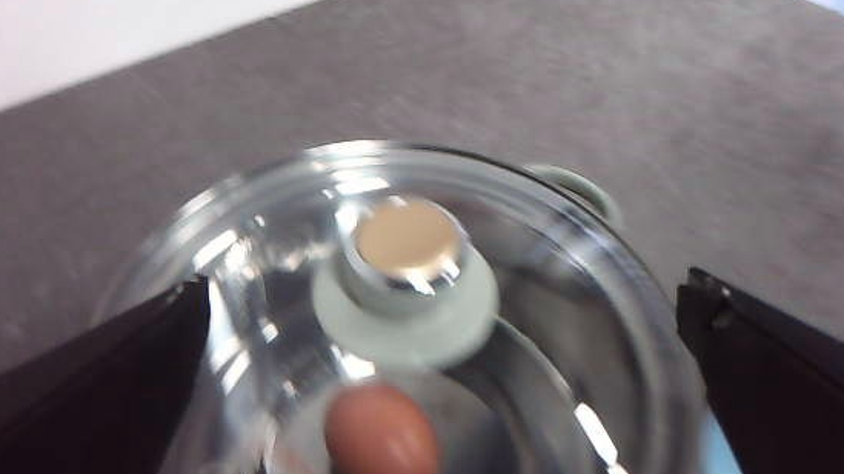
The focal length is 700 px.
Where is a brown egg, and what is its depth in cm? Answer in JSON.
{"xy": [383, 445], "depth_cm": 31.5}
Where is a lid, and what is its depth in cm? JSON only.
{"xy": [434, 271], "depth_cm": 25.3}
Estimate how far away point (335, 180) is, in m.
0.374
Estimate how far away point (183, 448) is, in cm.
27.7
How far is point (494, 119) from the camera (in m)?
0.645
